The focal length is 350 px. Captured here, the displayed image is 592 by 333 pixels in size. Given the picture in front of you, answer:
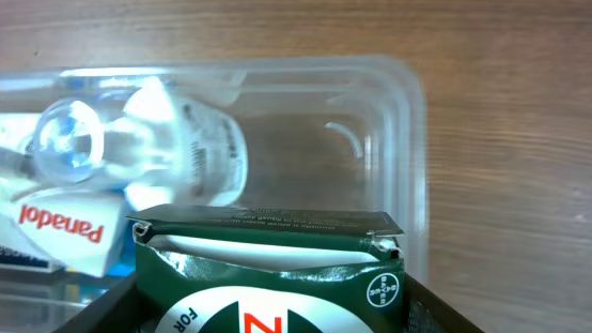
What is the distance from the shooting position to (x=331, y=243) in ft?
0.233

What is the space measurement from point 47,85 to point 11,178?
117 mm

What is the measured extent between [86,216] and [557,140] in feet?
0.938

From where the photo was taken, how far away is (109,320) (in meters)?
0.064

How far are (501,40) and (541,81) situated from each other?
0.035m

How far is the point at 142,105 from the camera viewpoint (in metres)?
0.152

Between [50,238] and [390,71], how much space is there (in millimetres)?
234

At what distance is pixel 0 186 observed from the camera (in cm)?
18.9

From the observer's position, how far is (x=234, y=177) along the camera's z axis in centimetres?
21.0

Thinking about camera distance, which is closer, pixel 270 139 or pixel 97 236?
pixel 97 236

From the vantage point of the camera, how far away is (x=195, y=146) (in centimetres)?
16.1

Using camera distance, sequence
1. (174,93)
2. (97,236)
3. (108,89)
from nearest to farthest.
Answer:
(174,93) < (97,236) < (108,89)

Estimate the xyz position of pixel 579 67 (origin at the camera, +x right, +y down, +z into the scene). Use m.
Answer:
(0.173, -0.060, 0.218)

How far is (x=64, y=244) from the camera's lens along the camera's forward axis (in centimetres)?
19.4

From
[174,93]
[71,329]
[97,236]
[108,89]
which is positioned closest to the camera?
[71,329]

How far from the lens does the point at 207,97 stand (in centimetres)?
25.2

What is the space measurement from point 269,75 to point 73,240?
0.162 meters

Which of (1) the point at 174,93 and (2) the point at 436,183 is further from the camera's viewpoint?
(2) the point at 436,183

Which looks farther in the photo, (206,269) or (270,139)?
(270,139)

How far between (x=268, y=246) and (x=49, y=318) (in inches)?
11.77

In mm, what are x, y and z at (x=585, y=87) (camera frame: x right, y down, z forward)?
(176, -48, 217)

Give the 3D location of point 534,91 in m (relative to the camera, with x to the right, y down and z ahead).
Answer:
(0.149, -0.047, 0.222)

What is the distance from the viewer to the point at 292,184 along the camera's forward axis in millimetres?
244
